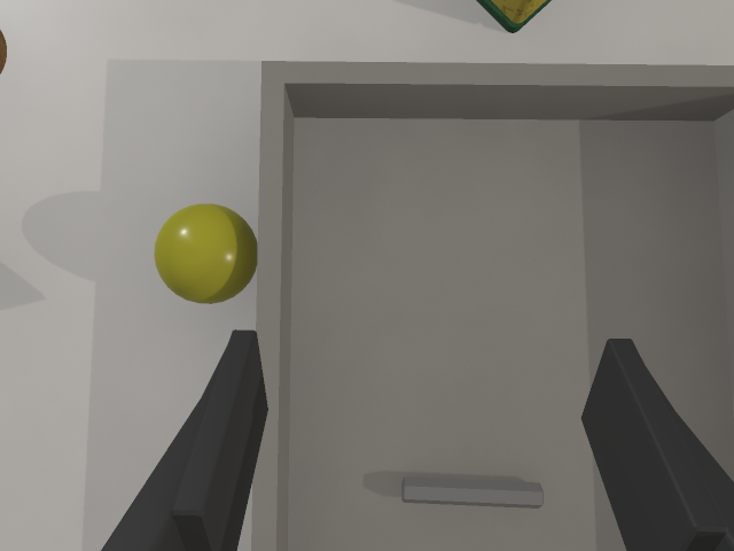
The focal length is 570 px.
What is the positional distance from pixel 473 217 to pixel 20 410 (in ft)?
0.59

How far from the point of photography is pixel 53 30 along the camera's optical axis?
0.22 m

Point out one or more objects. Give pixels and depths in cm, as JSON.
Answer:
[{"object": "ball", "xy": [205, 253], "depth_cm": 17.8}, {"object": "tray", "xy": [481, 288], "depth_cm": 20.9}]

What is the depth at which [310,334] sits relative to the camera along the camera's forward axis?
0.21 m

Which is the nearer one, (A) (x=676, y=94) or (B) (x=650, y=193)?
(A) (x=676, y=94)

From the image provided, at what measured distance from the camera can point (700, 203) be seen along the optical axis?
0.21 m

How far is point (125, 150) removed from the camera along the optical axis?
0.22m

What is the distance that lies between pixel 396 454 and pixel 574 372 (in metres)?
0.07

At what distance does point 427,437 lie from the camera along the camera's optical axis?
0.20 m

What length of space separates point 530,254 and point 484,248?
1.7cm

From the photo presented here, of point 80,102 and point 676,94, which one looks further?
point 80,102

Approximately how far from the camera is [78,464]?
8.00 inches

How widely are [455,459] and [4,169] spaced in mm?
199

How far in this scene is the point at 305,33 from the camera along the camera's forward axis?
0.22m

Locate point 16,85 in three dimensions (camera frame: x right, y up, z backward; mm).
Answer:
(-134, 73, -218)

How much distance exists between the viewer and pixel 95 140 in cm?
21.6

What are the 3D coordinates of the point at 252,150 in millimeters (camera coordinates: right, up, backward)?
(-44, 47, -216)
